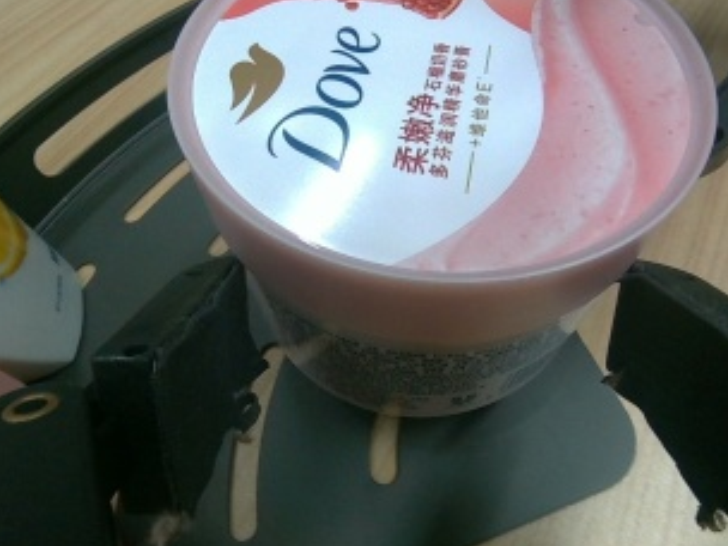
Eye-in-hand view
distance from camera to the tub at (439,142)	2.9 inches
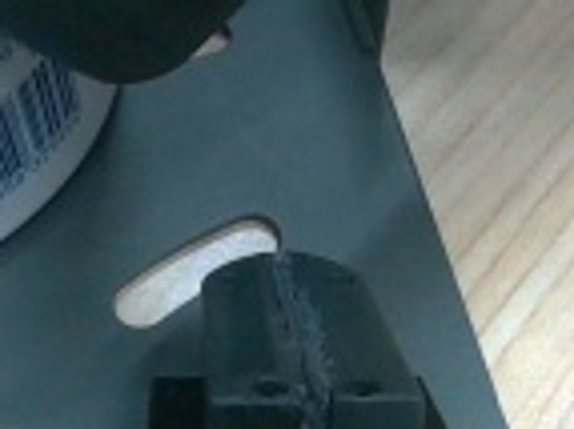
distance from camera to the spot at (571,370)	4.6 inches
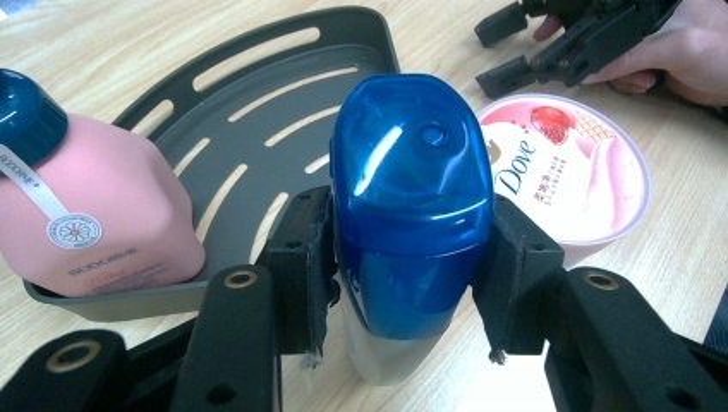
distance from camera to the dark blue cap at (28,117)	5.0 inches
